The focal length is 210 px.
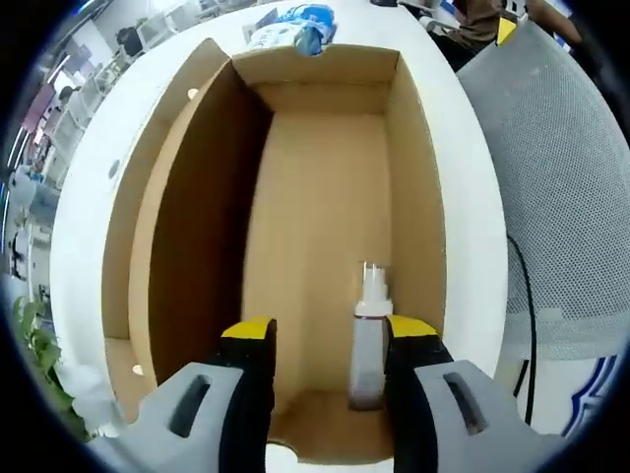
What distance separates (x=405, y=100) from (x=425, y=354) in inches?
6.40

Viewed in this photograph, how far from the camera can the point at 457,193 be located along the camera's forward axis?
18.2 cm

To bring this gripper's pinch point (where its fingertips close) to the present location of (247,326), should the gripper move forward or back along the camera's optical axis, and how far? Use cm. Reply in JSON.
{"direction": "back", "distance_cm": 3.4}

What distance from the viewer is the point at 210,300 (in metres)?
0.14

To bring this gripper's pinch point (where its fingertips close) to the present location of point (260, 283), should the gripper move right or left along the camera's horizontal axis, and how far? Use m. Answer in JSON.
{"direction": "left", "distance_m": 0.052}

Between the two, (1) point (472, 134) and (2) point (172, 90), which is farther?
(1) point (472, 134)

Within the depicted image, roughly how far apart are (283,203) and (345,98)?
0.12 m

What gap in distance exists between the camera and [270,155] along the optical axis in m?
0.20

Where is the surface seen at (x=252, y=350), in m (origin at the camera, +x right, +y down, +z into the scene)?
(-0.030, 0.050, 0.072)

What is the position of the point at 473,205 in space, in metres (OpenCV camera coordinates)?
(0.159, -0.025, 0.179)

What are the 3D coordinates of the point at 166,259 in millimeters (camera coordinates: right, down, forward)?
(-95, 18, 99)

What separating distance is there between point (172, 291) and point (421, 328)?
143mm

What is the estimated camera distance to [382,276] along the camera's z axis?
0.15m

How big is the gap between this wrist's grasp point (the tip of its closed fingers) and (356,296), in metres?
0.05

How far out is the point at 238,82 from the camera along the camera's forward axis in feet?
0.48

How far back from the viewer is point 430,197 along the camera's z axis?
0.10 m

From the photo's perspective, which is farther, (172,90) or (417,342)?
(172,90)

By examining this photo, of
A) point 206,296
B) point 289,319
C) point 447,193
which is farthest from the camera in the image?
point 447,193

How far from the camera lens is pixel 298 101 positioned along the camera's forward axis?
0.19 meters

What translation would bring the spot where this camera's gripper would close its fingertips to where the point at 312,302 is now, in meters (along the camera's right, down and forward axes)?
(-0.007, 0.009, 0.039)

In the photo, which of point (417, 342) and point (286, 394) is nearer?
point (417, 342)

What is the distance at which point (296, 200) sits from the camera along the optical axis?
0.601 feet

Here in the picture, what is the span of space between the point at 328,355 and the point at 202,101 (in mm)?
224

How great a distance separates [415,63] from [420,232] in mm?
315

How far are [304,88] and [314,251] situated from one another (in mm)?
156

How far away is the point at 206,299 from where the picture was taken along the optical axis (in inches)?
5.24

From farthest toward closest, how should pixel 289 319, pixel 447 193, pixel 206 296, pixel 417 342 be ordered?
pixel 447 193
pixel 289 319
pixel 206 296
pixel 417 342
